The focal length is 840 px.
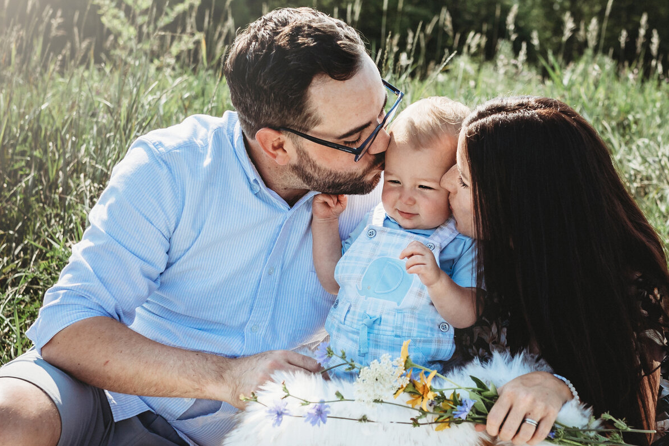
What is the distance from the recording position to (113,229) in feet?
8.58

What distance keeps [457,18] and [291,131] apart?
905 inches

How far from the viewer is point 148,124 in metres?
4.75

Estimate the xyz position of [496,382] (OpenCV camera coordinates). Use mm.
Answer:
(411, 404, 2079)

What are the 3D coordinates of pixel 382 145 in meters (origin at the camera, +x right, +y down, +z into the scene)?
(0.16, -0.24, 2.67)

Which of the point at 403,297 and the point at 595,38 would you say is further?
the point at 595,38

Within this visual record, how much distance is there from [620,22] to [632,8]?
2.72 feet

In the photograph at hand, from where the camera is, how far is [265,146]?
276 centimetres

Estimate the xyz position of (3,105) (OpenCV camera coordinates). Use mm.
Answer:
(-1699, -596, 4599)

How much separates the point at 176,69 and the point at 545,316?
4064mm

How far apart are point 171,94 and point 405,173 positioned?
9.24ft

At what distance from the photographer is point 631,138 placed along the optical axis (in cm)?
564

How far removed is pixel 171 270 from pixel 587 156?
4.54 ft

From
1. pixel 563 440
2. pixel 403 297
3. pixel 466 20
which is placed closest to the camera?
pixel 563 440

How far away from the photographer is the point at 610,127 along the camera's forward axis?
18.8 ft

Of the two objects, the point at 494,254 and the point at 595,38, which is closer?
the point at 494,254

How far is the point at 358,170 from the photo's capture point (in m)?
2.70

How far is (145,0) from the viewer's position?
586 centimetres

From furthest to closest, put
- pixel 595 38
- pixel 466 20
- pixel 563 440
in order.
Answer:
pixel 466 20 → pixel 595 38 → pixel 563 440

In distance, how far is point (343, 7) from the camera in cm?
629

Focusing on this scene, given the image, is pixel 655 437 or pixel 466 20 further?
pixel 466 20

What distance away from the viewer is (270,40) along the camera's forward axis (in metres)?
2.73

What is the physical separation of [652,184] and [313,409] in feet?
11.9
